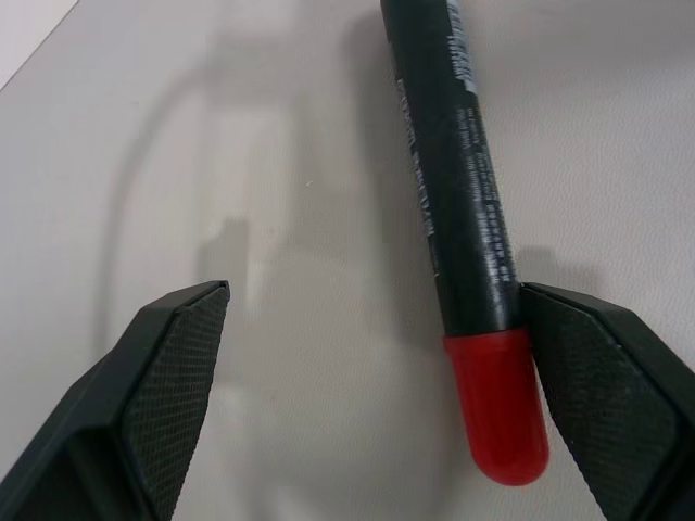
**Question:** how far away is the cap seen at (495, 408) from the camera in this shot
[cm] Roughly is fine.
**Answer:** 9

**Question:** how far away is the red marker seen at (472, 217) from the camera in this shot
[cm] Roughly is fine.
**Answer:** 9

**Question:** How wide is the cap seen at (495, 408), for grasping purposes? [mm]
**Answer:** 17

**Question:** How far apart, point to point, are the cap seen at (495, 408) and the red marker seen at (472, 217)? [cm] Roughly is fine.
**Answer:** 4

